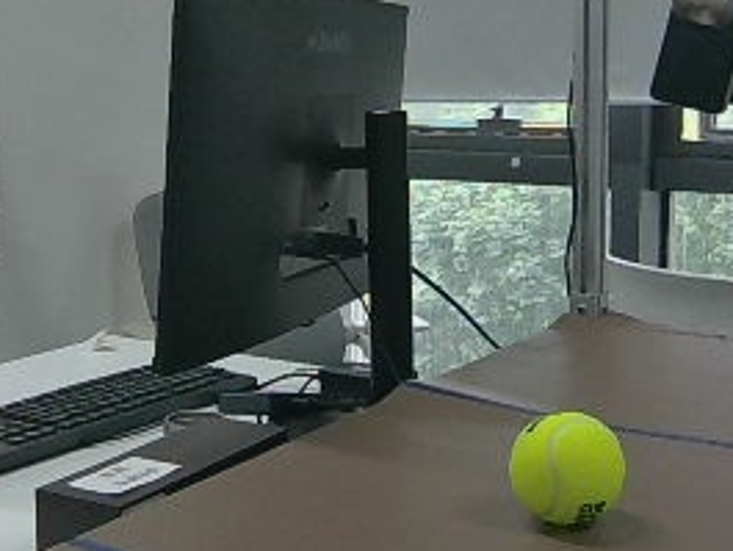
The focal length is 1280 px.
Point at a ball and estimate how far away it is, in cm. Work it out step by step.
Position in the image: (568, 458)
Opposite edges: (567, 413), (567, 527)
Apparent span = 527 - 413 = 114 px
Actual span ≈ 6.6 cm
Depth = focal length × actual span / apparent span = 1280 × 6.6 / 114 = 74.1 cm
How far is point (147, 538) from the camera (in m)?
0.750
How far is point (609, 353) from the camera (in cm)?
121.7
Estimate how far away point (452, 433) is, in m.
0.956
